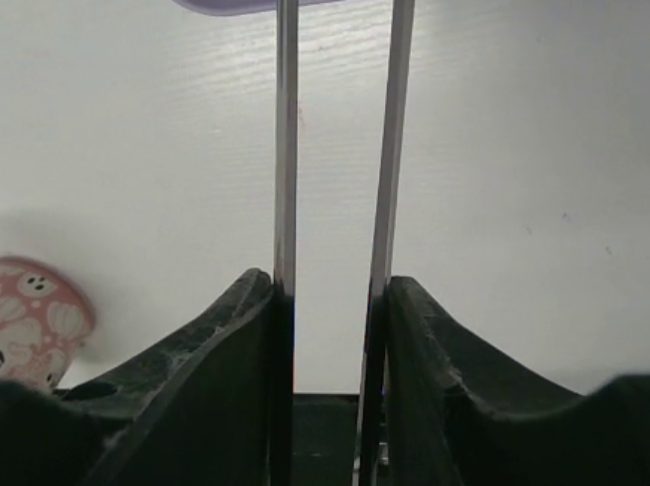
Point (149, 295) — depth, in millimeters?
385mm.
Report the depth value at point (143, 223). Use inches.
Close to 14in.
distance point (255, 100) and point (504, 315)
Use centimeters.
My estimate is 18cm.
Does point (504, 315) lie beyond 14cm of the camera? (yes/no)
Yes.
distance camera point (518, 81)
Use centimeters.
It's about 24cm away.
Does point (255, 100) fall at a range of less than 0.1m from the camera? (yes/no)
No.
